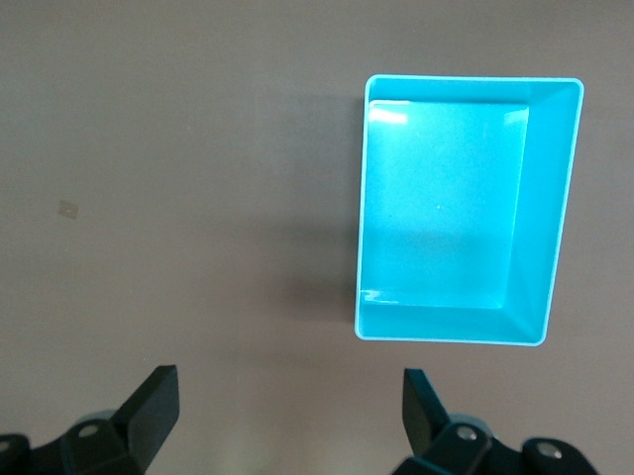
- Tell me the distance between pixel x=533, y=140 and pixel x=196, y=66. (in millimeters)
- 469 millimetres.
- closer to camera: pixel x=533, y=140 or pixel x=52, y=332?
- Pixel x=533, y=140.
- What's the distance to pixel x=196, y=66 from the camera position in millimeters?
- 529 millimetres.
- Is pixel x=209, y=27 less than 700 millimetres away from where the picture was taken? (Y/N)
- Y.
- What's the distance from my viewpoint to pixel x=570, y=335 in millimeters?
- 577 millimetres.
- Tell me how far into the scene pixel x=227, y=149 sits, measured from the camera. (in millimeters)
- 548 millimetres.
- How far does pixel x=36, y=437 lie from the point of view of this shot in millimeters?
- 653 millimetres.
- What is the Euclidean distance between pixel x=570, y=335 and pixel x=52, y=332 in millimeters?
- 814 millimetres.
